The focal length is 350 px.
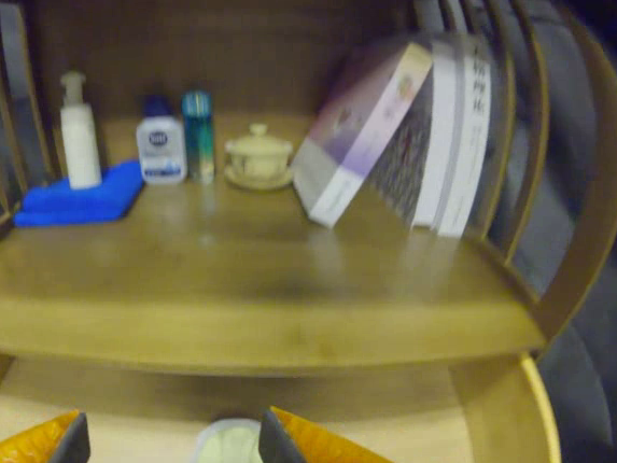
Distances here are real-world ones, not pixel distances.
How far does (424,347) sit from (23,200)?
0.445 metres

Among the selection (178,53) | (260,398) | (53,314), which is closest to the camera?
(53,314)

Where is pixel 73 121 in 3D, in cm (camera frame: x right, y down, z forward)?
(-27.9, -17.9, 35.1)

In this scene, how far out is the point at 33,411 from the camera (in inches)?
7.74

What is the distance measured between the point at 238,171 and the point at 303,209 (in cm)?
10.5

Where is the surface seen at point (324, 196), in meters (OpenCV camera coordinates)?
(0.018, -0.040, 0.353)

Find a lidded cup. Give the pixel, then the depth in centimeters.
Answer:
(258, 155), 40.7 centimeters

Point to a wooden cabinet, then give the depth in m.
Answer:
[226, 286], 0.252 m

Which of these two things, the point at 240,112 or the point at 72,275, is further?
the point at 240,112

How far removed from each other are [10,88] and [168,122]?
223mm

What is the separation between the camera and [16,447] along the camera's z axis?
6.1cm

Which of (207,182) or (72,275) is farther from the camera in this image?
(207,182)

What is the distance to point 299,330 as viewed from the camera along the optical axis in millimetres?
223

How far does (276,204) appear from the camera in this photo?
396 mm

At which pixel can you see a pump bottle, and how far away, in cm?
[79,131], 36.0 cm

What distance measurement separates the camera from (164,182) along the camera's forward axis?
1.406ft

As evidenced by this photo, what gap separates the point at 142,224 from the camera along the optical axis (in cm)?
32.2

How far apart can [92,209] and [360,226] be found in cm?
28.9

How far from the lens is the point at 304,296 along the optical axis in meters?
0.255

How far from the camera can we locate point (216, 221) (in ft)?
1.132
